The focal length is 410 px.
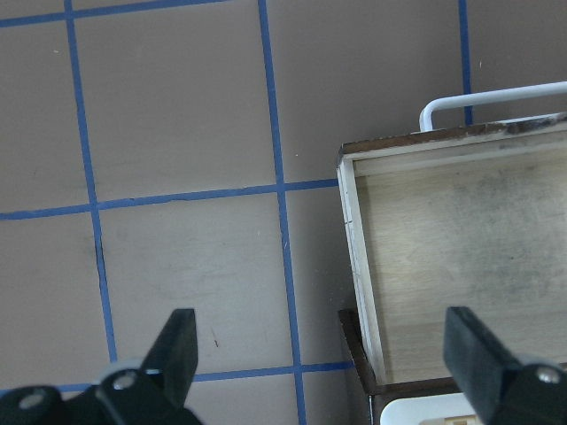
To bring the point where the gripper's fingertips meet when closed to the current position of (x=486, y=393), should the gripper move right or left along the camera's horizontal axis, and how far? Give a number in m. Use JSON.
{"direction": "right", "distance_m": 0.041}

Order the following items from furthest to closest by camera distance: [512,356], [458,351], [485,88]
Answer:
[485,88], [458,351], [512,356]

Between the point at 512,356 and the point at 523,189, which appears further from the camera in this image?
the point at 523,189

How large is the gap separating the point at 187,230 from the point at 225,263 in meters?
0.064

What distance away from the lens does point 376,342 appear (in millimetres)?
359

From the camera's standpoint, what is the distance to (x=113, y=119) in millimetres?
520

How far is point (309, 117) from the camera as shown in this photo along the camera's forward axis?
1.694 ft

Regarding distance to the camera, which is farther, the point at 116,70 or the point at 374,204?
the point at 116,70

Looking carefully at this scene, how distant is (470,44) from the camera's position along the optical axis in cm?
50.7

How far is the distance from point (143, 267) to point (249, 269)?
13.7cm

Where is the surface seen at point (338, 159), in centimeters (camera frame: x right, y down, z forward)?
(4.5, -4.8, 38.8)

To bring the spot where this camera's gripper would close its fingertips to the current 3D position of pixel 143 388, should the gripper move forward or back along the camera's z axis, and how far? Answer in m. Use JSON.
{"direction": "back", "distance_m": 0.063}

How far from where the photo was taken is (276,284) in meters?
0.532

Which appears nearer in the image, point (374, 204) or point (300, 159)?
point (374, 204)

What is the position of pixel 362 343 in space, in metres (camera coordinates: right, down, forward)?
(0.071, 0.130, 0.409)

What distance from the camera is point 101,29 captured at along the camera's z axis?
51.2 cm

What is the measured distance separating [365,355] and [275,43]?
1.227 ft

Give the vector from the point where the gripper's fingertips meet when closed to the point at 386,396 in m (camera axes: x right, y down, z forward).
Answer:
(0.063, 0.105, 0.162)

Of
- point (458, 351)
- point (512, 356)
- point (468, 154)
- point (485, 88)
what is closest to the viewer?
point (512, 356)

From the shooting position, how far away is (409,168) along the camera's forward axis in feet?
1.351

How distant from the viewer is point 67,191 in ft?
1.730

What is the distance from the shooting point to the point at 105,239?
53.1cm

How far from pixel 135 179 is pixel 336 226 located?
0.261m

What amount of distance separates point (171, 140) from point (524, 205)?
40.6cm

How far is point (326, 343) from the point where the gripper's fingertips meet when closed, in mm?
400

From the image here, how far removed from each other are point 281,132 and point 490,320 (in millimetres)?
312

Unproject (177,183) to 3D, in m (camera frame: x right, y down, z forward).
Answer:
(-0.143, -0.035, 0.524)
